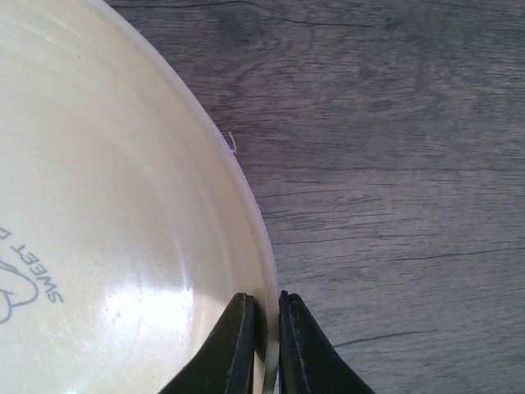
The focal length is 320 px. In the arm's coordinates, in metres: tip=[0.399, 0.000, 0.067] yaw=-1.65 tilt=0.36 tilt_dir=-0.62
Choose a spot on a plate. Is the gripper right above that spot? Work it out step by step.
Plate: pixel (134, 233)
Going straight down, the gripper lands at: (266, 312)
Error right in the picture ≈ -0.044 m
Error up in the picture ≈ 0.017 m
Picture right, in the arm's axes = (cos(yaw), sin(yaw)) = (cos(-1.65), sin(-1.65)) = (-0.079, -0.997)
Picture up, in the arm's axes = (-sin(yaw), cos(yaw)) = (0.997, -0.079)
Move = error right × picture right + error up × picture up = -0.044 × (-0.079, -0.997) + 0.017 × (0.997, -0.079) = (0.020, 0.043) m
Goal = tip + move = (0.399, 0.000) + (0.020, 0.043) = (0.419, 0.043) m
Distance to move = √(0.020² + 0.043²) = 0.047 m
Lined up (within 0.02 m)? 0.047 ≥ 0.02, so no
